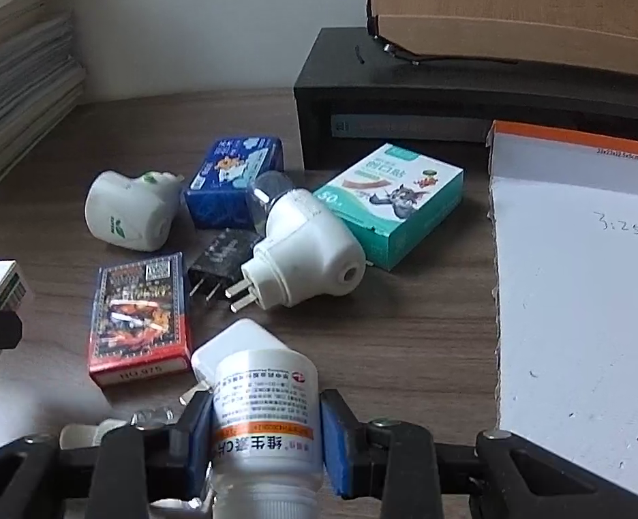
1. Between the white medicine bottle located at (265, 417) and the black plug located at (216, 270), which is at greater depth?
black plug
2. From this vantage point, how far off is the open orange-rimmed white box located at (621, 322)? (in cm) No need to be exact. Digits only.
27
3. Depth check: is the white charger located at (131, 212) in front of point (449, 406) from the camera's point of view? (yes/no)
no
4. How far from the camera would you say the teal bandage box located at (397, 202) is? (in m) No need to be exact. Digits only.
0.33
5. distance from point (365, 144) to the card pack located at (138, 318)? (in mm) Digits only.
274
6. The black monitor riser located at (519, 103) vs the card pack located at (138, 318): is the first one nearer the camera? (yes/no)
no
